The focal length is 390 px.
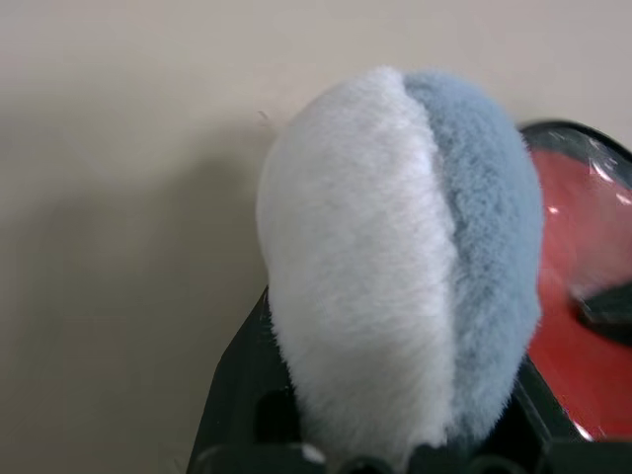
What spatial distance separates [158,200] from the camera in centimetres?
11.6

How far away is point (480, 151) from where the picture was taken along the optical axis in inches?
2.40

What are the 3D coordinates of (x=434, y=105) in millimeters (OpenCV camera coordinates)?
(19, -22, 63)

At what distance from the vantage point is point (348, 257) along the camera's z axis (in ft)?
0.187

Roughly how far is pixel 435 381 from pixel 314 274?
2.3 cm

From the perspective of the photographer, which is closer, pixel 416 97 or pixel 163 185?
pixel 416 97

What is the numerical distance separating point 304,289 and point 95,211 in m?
0.080

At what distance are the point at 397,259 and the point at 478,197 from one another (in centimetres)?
1.6

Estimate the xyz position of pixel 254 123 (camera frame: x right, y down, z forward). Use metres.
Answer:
(-0.022, -0.041, 0.139)

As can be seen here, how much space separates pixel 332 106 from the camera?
0.068 meters

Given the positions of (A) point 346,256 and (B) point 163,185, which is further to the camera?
(B) point 163,185

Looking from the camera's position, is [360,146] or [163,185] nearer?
[360,146]

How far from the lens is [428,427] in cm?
5.5

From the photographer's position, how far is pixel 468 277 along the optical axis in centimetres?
5.5

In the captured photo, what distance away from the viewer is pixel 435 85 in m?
0.065

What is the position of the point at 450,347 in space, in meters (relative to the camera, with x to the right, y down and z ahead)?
(0.019, 0.015, 0.055)

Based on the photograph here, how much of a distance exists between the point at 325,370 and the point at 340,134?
3.7 cm

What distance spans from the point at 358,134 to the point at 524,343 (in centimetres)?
4.3

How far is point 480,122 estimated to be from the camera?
0.063m

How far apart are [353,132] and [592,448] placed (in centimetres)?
5.7

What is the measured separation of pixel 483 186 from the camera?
2.31 inches
